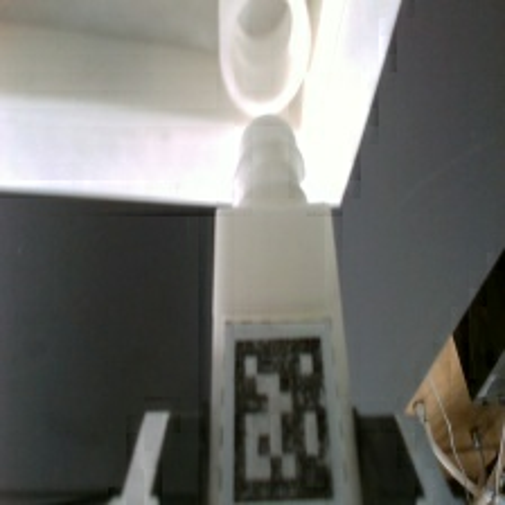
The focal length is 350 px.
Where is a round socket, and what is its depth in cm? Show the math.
Pixel: (264, 46)
Edge pixels: (219, 58), (307, 58)
Size in pixels = 307 - 219 = 88 px
Actual size ≈ 3.3 cm
Distance from the camera = focal length · actual size / size in pixels = 350 · 3.3 / 88 = 13.1 cm
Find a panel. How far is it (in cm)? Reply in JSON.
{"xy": [113, 113], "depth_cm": 13.8}
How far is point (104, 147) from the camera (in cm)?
14.5
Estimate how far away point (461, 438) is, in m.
2.30
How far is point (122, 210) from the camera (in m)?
0.20
